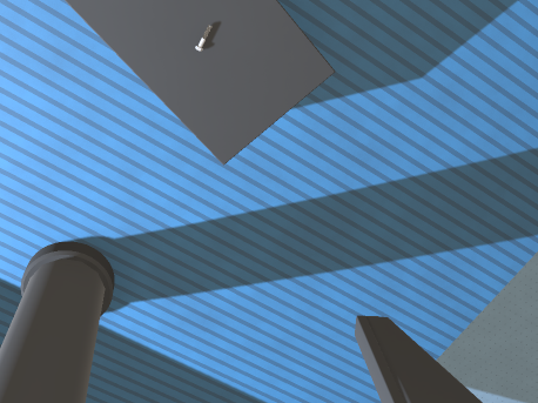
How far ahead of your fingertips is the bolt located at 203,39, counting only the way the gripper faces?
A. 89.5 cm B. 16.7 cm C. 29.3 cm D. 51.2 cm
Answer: C.
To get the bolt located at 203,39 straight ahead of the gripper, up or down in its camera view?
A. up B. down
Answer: A.
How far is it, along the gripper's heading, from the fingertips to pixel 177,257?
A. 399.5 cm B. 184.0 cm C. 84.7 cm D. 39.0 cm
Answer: D.
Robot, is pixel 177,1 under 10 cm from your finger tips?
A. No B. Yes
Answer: A.
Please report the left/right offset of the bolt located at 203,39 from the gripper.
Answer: Right by 1.1 cm
